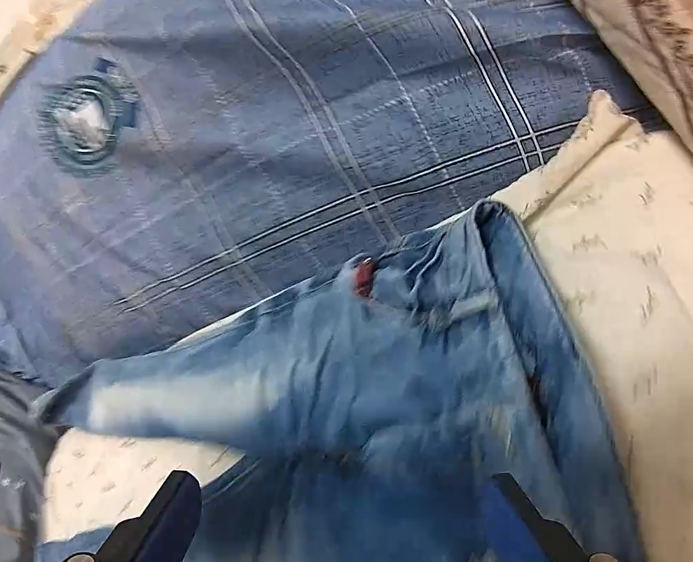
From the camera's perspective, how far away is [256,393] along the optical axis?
0.331 metres

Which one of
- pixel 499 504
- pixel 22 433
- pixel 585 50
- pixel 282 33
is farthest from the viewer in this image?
pixel 22 433

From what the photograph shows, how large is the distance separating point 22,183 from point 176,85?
0.918 feet

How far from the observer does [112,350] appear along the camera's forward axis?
525 mm

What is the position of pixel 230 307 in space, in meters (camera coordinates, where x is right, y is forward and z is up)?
(-0.124, 0.455, -0.027)

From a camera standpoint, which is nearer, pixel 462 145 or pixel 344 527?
pixel 344 527

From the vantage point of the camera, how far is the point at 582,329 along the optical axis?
234 millimetres

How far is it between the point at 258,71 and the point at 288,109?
0.047 meters

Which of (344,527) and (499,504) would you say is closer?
(499,504)

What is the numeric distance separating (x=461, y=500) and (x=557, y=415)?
0.230ft

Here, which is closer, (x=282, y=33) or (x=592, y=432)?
(x=592, y=432)

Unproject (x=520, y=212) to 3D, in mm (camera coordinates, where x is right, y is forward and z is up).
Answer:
(136, 322, 58)

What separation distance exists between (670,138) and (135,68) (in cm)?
47.7

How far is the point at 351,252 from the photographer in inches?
15.71

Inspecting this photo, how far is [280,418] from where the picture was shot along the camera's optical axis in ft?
1.001

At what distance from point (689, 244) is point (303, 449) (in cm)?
29.7

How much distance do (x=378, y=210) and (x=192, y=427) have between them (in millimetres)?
254

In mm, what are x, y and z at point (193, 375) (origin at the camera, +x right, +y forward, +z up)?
(-145, 382, -86)

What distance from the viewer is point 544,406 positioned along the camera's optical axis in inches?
8.54

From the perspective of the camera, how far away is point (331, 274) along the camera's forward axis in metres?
0.407

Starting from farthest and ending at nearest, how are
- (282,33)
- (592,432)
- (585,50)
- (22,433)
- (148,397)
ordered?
1. (22,433)
2. (148,397)
3. (282,33)
4. (585,50)
5. (592,432)

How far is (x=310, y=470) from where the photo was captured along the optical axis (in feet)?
0.849

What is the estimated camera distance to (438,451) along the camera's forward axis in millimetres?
223
